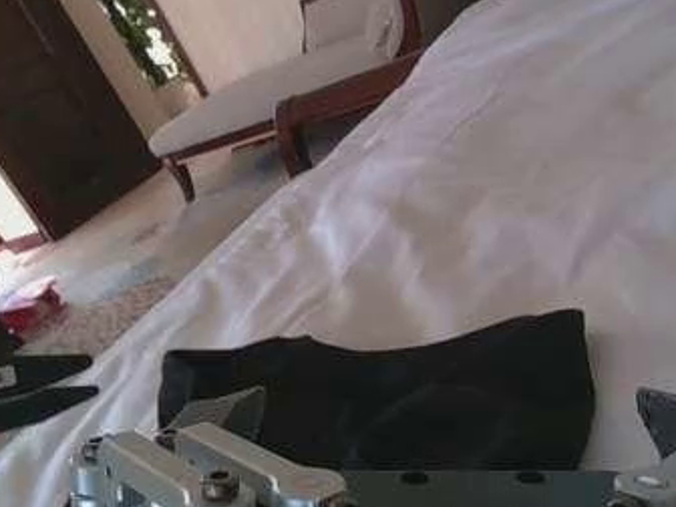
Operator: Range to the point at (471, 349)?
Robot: approximately 43.8 centimetres
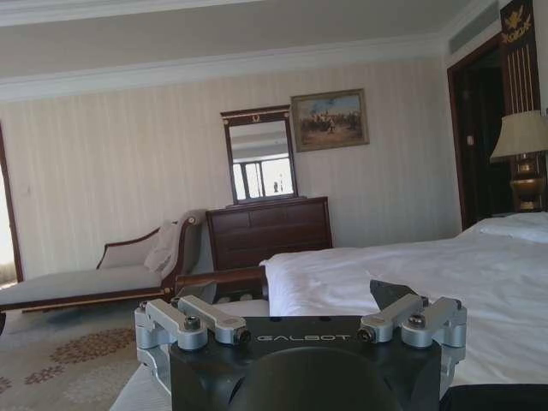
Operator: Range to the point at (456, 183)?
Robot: approximately 377.0 centimetres
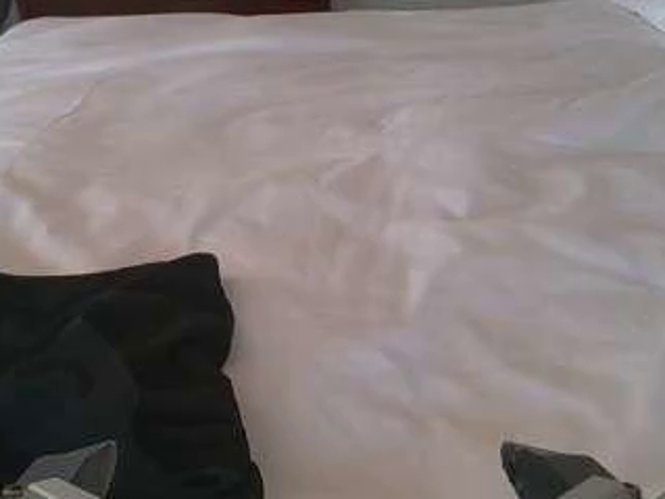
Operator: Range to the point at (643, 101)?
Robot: approximately 89.0 centimetres
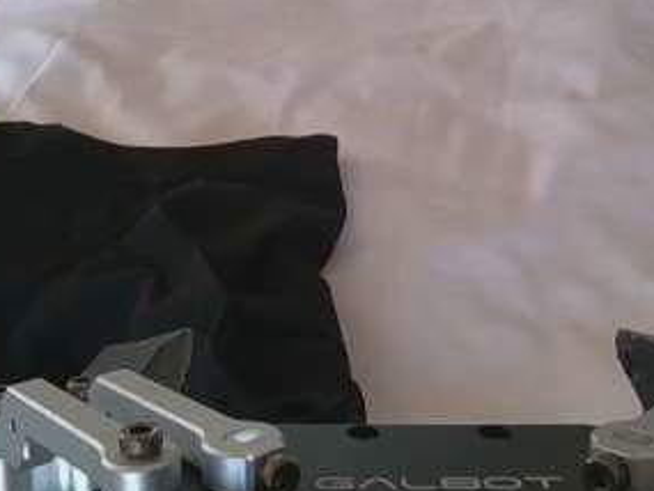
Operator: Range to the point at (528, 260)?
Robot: approximately 49.3 centimetres
